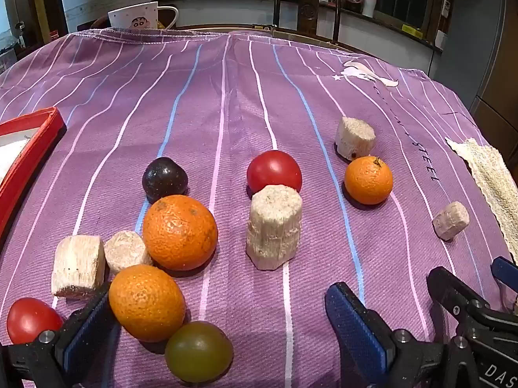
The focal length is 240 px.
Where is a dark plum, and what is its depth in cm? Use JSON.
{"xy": [164, 179], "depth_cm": 13.4}
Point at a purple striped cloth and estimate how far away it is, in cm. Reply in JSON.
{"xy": [226, 106], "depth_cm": 20.6}
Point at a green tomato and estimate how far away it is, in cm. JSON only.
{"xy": [198, 351], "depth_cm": 7.7}
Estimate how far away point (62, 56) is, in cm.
30.2
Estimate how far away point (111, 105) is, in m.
0.220
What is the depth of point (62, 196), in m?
0.146
